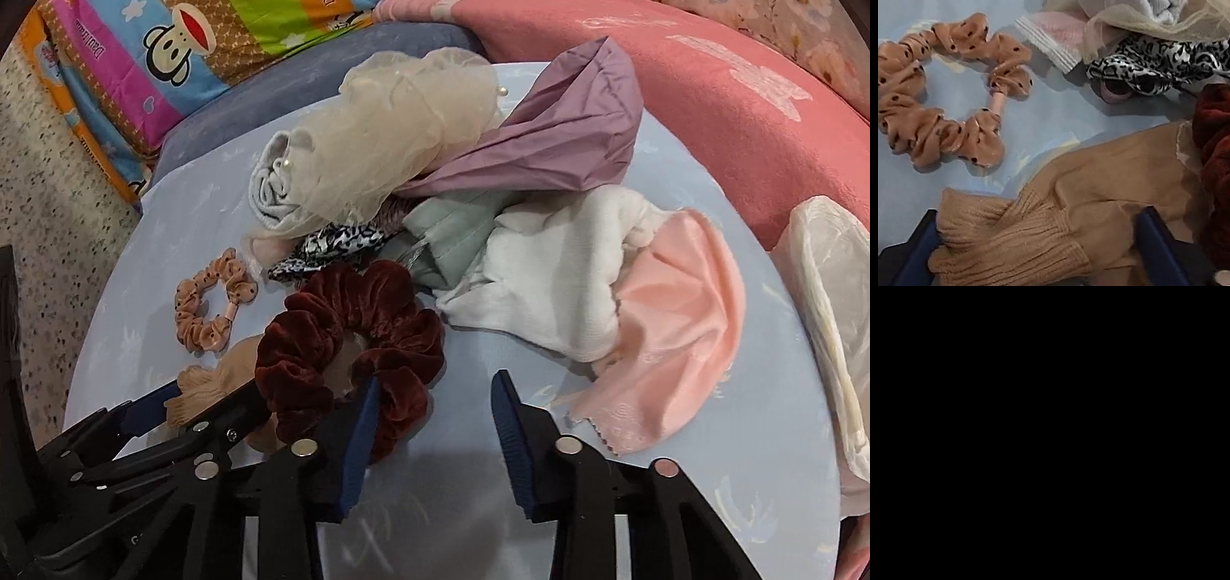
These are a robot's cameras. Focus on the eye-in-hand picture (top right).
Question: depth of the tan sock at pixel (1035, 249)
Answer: I'd say 10.1 cm.

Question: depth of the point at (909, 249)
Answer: I'd say 8.6 cm.

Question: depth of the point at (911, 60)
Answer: I'd say 13.8 cm.

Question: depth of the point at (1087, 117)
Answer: I'd say 15.2 cm.

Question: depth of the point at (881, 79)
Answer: I'd say 12.4 cm.

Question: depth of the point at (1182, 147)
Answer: I'd say 12.6 cm.

